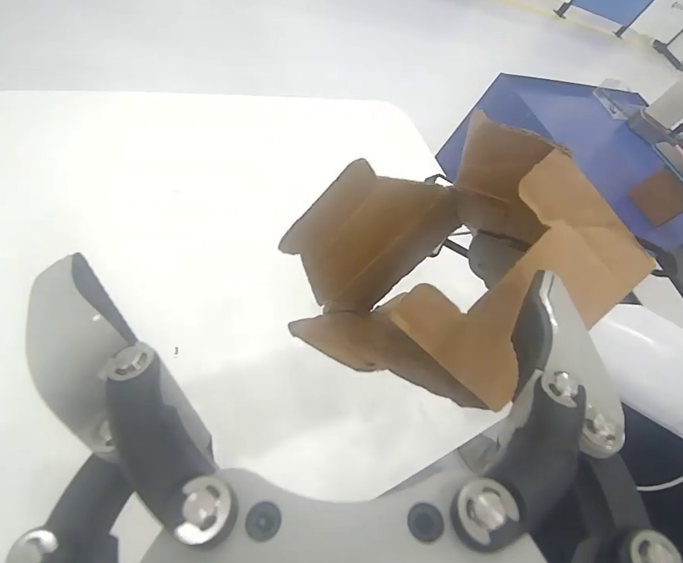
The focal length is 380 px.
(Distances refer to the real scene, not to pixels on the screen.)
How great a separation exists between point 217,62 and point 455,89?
1489 millimetres

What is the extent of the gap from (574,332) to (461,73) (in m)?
2.879

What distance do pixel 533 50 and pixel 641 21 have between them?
2.517 meters

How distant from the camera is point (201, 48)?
1693 mm

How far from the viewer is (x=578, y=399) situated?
0.079m

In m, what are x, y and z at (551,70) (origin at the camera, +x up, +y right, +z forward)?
(1.807, 1.807, 3.074)

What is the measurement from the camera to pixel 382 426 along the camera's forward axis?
0.444 meters

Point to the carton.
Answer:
(458,282)

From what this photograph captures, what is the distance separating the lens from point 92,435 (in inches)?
3.08

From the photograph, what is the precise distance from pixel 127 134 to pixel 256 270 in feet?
0.841

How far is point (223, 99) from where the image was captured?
58.2 centimetres

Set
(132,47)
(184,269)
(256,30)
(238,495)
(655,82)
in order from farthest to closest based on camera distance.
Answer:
(655,82) > (256,30) > (132,47) > (184,269) > (238,495)

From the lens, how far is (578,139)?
685 millimetres

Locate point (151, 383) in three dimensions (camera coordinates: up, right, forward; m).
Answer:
(-0.020, -0.038, 0.077)

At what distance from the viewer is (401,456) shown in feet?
1.433

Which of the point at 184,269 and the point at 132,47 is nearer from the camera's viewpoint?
the point at 184,269

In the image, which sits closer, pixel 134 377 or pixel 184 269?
pixel 134 377

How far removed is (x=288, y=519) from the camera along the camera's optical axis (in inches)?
2.34
